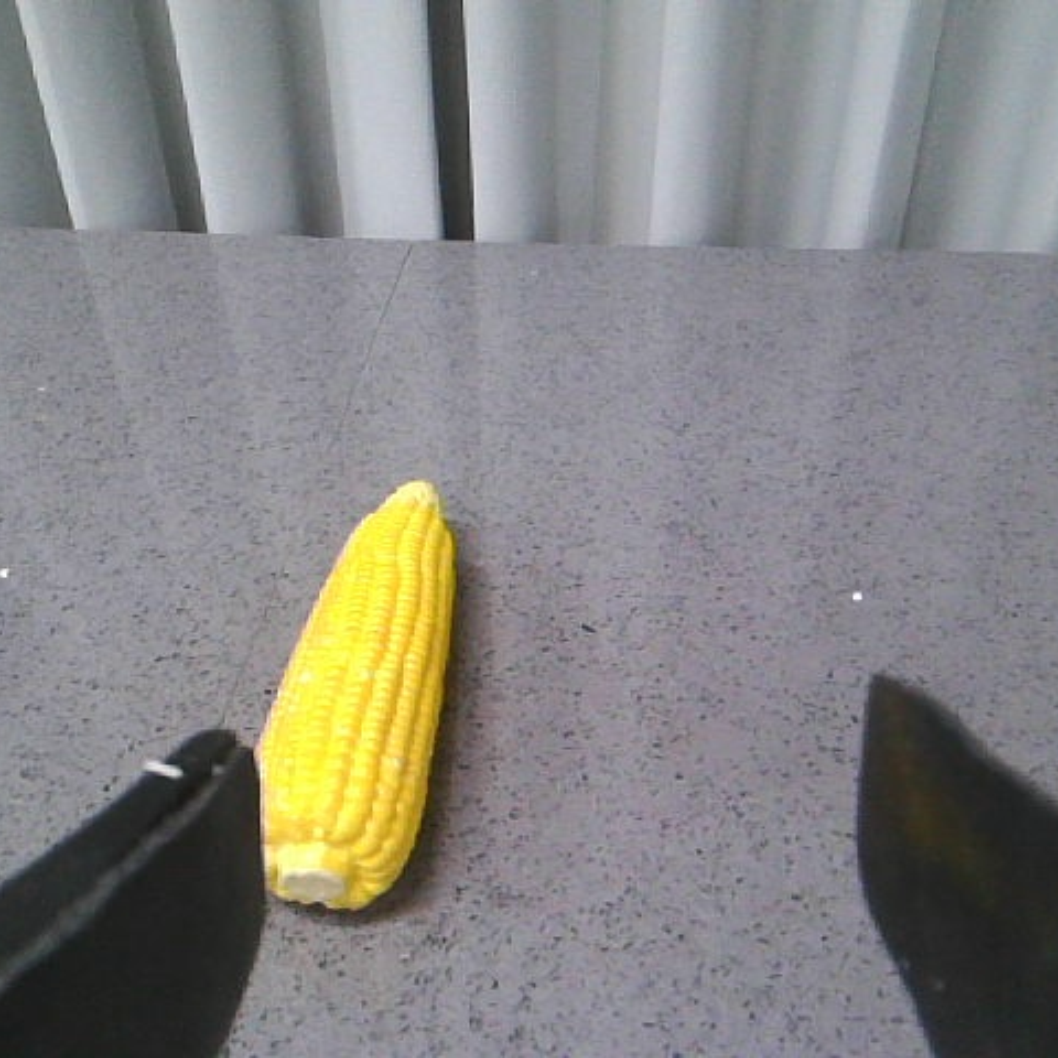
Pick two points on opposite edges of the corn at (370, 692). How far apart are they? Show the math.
Actual size ≈ 4.8 cm
Opposite edges: (285, 678), (440, 705)
Size in the image = √((440 − 285)² + (705 − 678)²) = 157 px
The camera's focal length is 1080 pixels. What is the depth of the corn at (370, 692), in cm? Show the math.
Distance = focal length × actual size ÷ size in the image = 1080 × 4.8 ÷ 157 = 33.0 cm
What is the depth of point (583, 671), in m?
0.391
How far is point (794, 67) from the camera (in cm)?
65.9
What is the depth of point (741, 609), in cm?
41.7
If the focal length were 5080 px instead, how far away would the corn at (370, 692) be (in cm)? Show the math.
Distance = focal length × actual size ÷ size in the image = 5080 × 4.8 ÷ 157 = 155.3 cm
